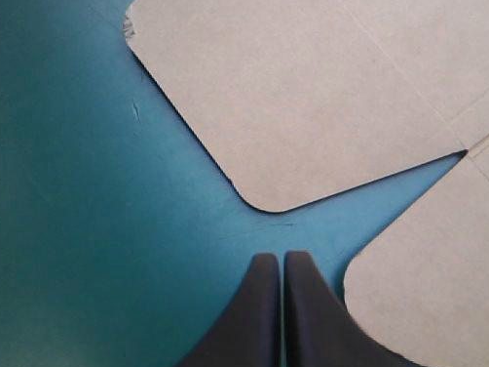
### To aim at the box at column 358, row 68, must I shift up or down in what my camera sees?
up

### Whether the box at column 358, row 68 is to the gripper's right.
yes

### i need the depth for the box at column 358, row 68
231 mm

